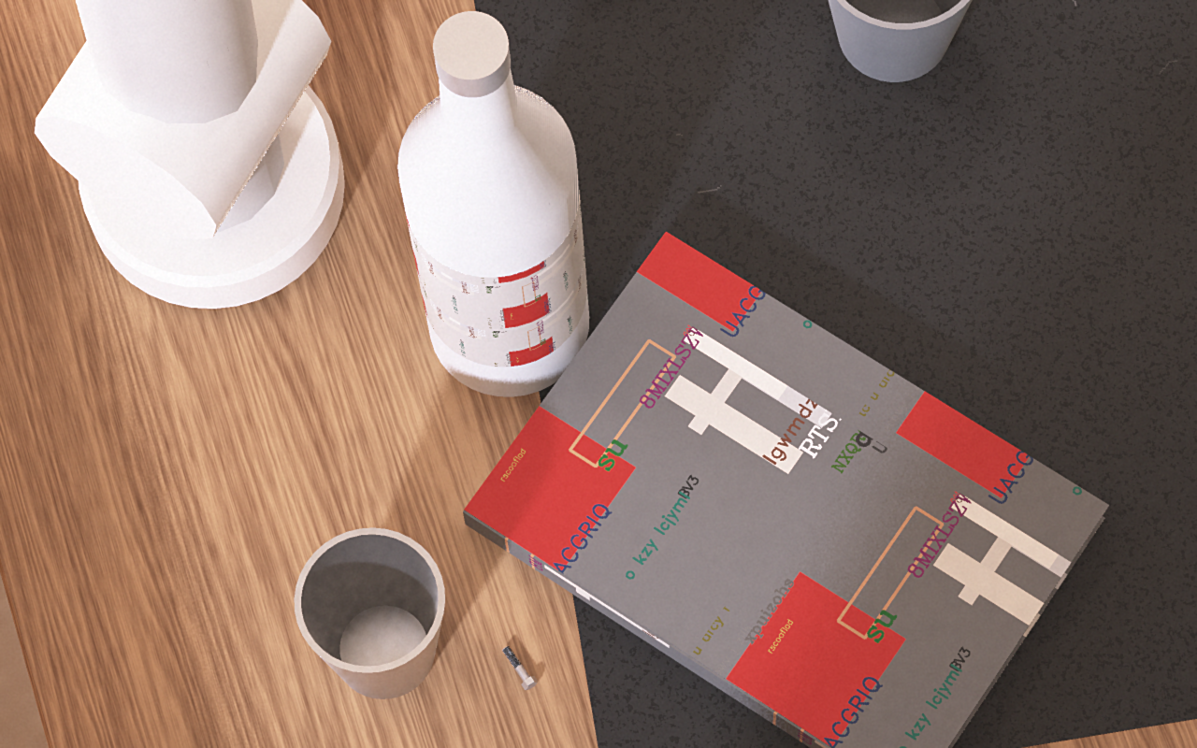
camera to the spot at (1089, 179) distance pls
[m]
The spot at (1089, 179) sits about 1.74 metres away.
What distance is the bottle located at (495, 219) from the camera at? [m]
Close to 1.53 metres.
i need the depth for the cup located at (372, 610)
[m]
The cup located at (372, 610) sits about 1.67 metres away.
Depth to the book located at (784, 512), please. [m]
About 1.67 metres.
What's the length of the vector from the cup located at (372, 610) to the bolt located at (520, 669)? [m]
They're about 0.07 metres apart.
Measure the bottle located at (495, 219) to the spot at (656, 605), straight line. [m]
They're about 0.22 metres apart.
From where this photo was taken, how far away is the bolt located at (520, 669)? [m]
About 1.66 metres.
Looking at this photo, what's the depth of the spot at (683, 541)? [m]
It's roughly 1.66 metres from the lens.
